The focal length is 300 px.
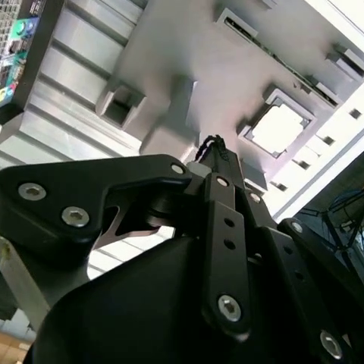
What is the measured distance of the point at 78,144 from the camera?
0.360m

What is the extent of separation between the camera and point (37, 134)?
0.357 metres

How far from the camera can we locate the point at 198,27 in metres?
0.279

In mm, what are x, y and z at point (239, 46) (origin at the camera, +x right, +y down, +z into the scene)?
(56, -130, 284)

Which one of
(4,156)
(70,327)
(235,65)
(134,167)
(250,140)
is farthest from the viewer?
(4,156)

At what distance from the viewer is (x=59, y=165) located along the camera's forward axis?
0.298ft

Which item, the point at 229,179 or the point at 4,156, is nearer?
the point at 229,179

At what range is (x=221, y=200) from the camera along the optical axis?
4.29 inches

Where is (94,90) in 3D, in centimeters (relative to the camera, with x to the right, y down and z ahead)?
(-9.2, -9.8, 32.4)

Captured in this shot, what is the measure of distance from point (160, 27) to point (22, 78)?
146mm

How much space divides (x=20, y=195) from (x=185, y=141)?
126 millimetres

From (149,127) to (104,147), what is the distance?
0.063 metres

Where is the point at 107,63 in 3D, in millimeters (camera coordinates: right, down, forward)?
(-76, -121, 308)

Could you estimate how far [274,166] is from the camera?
351mm

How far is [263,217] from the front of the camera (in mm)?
117

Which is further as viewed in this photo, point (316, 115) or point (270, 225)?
point (316, 115)

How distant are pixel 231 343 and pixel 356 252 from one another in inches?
47.41

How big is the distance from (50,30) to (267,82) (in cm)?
21.2

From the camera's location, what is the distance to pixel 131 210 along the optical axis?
0.109 meters

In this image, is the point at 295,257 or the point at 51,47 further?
the point at 51,47

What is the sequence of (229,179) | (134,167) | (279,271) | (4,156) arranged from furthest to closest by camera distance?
(4,156)
(229,179)
(134,167)
(279,271)

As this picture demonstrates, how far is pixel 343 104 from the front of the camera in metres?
0.311

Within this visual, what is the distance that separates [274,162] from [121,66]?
7.80 inches
